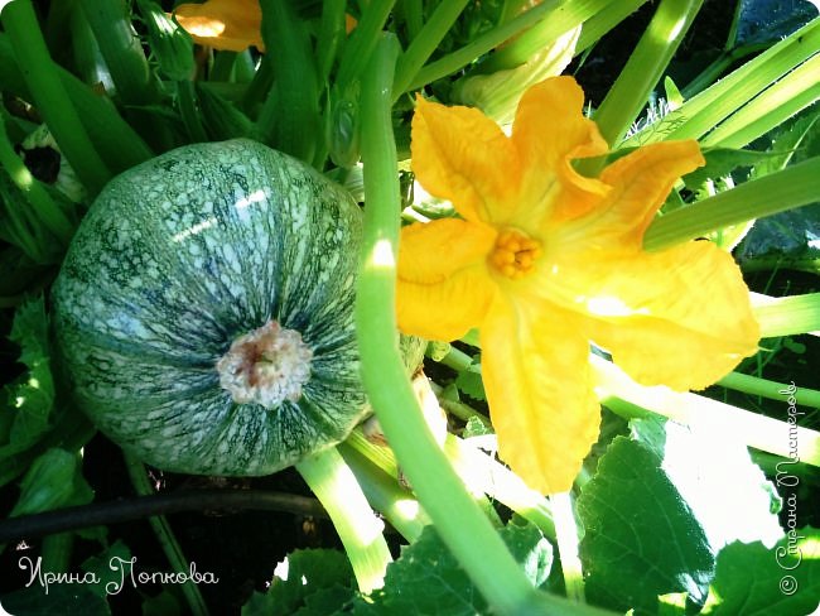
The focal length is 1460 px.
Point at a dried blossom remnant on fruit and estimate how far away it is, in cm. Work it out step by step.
Location: (266, 366)
Opposite edges: (220, 383), (312, 351)
Size in the image = √((312 - 220)² + (383 - 351)²) = 97 px
Real size ≈ 4.1 cm
Depth = focal length × real size / size in the image = 1460 × 4.1 / 97 = 61.7 cm
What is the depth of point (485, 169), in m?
0.616
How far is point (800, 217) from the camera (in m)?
0.869
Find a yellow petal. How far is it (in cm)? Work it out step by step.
Location: (539, 393)
Opposite edges: (521, 307), (559, 491)
Size in the image = √((559 - 521)² + (491 - 307)²) = 188 px
Real size ≈ 8.0 cm
Depth = focal length × real size / size in the image = 1460 × 8.0 / 188 = 62.1 cm
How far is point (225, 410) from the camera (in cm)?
62.6
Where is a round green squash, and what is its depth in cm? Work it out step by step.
Location: (216, 311)
Opposite edges: (213, 144), (216, 472)
Size in the image = √((216 - 213)² + (472 - 144)²) = 328 px
Real size ≈ 13.9 cm
Depth = focal length × real size / size in the image = 1460 × 13.9 / 328 = 61.9 cm
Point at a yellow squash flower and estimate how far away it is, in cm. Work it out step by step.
Location: (560, 270)
Opposite edges: (420, 100), (647, 384)
Size in the image = √((647 - 420)² + (384 - 100)²) = 364 px
Real size ≈ 15.4 cm
Depth = focal length × real size / size in the image = 1460 × 15.4 / 364 = 61.8 cm
